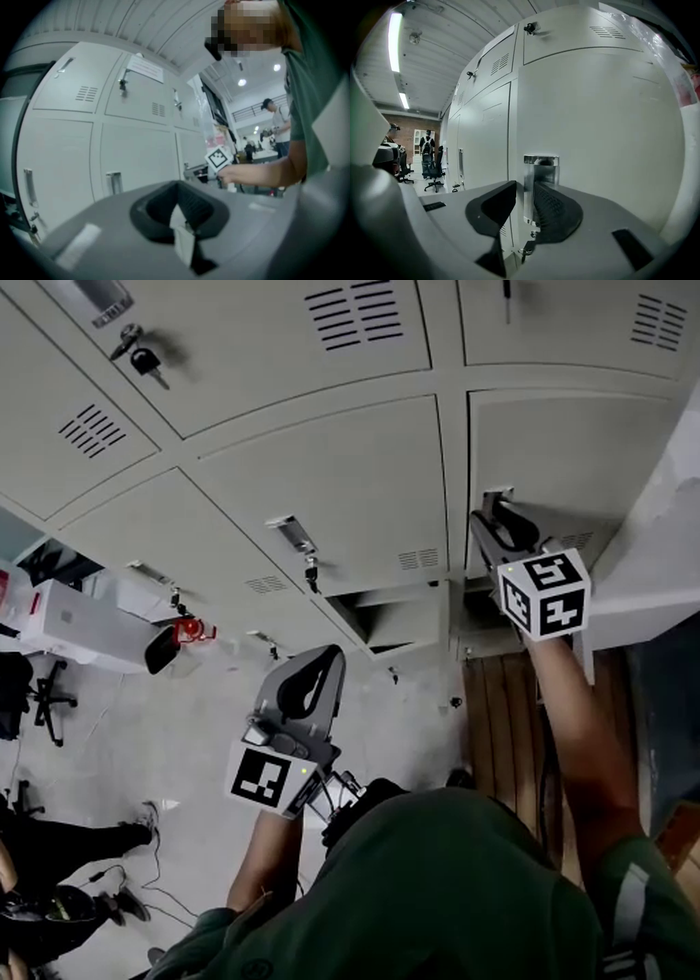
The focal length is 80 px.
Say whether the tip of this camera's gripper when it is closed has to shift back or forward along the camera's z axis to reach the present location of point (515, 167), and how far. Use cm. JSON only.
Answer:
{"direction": "forward", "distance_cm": 2.2}

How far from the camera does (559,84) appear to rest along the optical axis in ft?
0.301

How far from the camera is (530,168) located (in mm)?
113

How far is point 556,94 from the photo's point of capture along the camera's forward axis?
0.092m

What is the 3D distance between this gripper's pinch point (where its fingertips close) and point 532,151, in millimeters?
42

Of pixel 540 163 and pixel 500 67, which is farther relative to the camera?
pixel 500 67

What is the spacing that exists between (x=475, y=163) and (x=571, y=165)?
21.5 centimetres

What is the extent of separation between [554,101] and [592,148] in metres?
0.070

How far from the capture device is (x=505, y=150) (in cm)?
14.3

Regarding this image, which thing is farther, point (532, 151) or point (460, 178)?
point (460, 178)

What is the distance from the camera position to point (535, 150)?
0.118 meters

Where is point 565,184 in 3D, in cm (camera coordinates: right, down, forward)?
(4.8, 5.3, 8.6)

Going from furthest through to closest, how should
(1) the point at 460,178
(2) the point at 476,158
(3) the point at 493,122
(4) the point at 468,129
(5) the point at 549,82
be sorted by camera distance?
(1) the point at 460,178
(4) the point at 468,129
(2) the point at 476,158
(3) the point at 493,122
(5) the point at 549,82

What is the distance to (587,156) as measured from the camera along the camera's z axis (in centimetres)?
7.3

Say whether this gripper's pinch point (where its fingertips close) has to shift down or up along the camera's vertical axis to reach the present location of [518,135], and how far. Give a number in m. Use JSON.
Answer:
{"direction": "up", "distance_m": 0.060}

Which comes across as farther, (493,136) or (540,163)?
(493,136)

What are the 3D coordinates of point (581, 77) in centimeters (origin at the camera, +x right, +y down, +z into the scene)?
(7.2, -8.1, 8.0)

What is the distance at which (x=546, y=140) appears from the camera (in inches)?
3.88

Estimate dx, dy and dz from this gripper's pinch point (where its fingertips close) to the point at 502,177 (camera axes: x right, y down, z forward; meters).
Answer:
(-0.035, 0.015, 0.036)

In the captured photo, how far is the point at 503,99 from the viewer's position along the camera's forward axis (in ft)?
0.507

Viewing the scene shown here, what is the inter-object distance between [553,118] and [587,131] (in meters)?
0.040

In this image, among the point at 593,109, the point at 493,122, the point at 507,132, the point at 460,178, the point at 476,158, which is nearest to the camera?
the point at 593,109

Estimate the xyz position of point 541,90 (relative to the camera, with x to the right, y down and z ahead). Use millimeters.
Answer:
(26, -80, 120)

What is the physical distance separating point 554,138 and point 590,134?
0.040 meters

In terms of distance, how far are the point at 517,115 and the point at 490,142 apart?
8.1 centimetres

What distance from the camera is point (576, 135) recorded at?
81mm

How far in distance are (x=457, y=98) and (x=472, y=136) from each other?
0.365 metres
